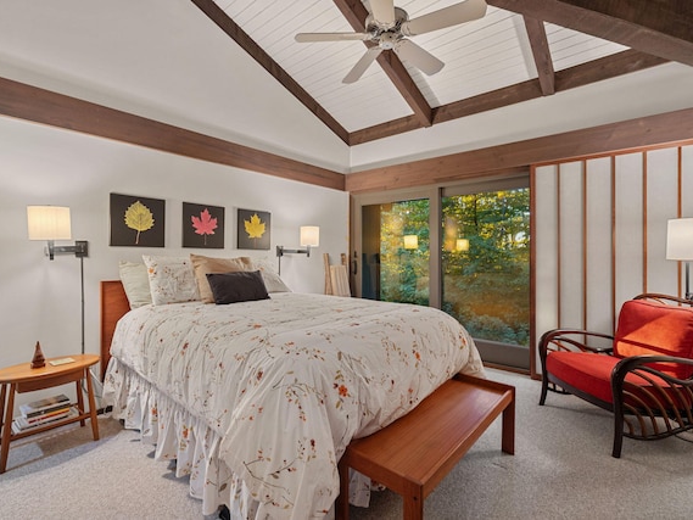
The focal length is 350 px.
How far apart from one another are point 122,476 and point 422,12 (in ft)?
13.1

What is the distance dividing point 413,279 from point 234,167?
2606 millimetres

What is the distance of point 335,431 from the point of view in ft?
4.72

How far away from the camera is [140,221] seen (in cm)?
303

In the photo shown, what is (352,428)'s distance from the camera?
1489 millimetres

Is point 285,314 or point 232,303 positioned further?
point 232,303

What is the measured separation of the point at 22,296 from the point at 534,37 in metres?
4.41

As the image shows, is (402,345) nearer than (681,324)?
Yes

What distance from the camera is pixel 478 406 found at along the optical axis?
6.62 feet

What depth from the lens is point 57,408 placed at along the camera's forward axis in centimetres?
229

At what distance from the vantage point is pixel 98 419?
259 cm

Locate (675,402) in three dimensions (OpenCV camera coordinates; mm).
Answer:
(2072, 899, 2238)

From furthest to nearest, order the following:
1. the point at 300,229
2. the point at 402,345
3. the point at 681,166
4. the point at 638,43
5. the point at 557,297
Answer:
the point at 300,229 → the point at 557,297 → the point at 681,166 → the point at 638,43 → the point at 402,345

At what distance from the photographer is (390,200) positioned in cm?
486

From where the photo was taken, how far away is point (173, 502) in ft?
5.72

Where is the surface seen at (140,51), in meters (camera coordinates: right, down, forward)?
(-1.72, -1.74, 2.91)

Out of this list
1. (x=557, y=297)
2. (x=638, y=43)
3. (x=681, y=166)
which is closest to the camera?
(x=638, y=43)

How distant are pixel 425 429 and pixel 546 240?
2613 millimetres

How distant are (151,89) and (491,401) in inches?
142

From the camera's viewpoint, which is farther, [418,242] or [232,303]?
[418,242]

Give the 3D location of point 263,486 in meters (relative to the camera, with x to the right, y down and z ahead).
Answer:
(-0.31, 0.84, 1.29)

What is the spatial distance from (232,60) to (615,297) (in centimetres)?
429

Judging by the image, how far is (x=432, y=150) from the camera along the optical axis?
14.2 feet
